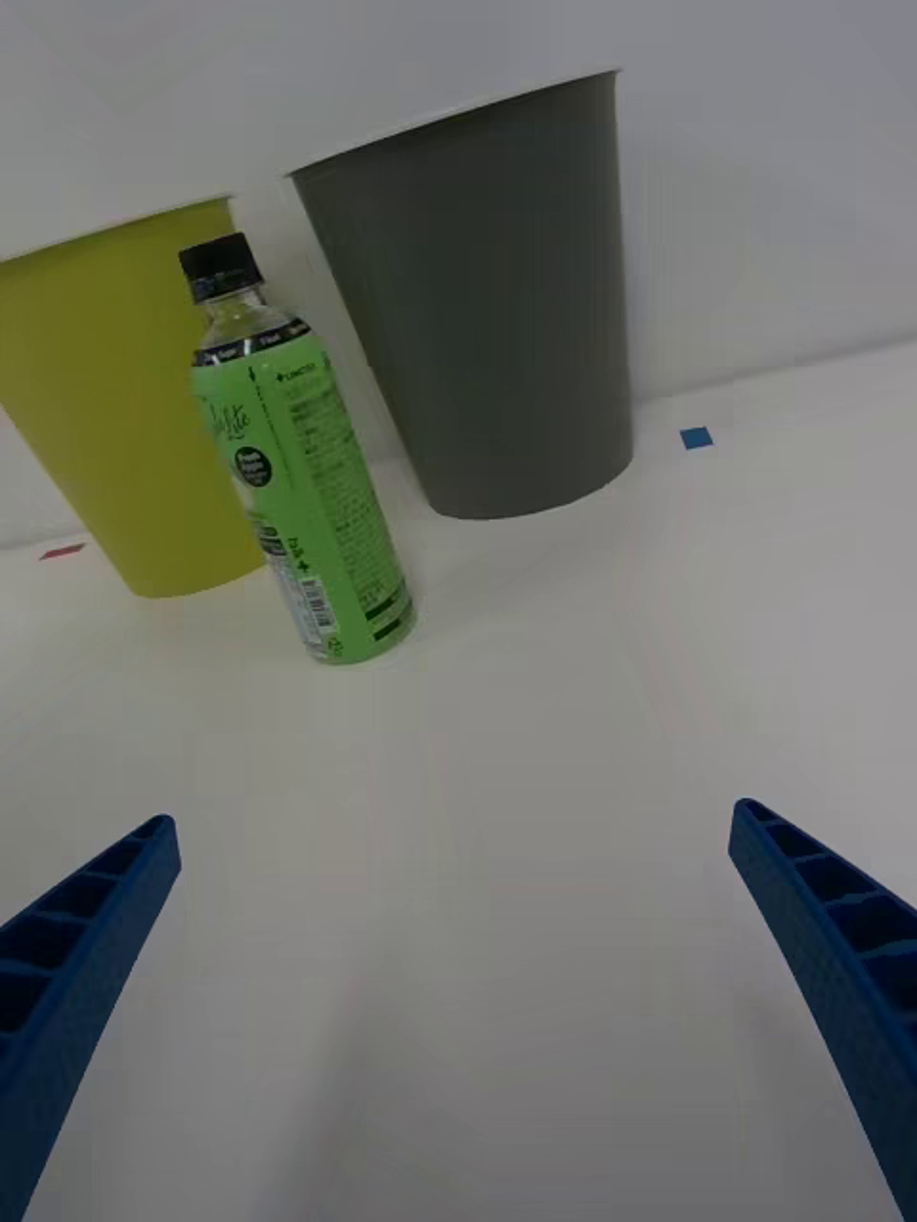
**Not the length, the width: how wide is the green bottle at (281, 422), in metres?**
It measures about 0.060 m.

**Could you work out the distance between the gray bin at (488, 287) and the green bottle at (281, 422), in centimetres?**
That's roughly 16.3 cm.

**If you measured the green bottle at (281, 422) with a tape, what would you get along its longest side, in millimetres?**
Maybe 204 mm.

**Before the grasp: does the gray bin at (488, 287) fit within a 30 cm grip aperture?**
yes

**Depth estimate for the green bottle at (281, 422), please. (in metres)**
0.329 m from the camera.

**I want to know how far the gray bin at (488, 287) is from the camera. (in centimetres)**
Estimated at 41.7 cm.

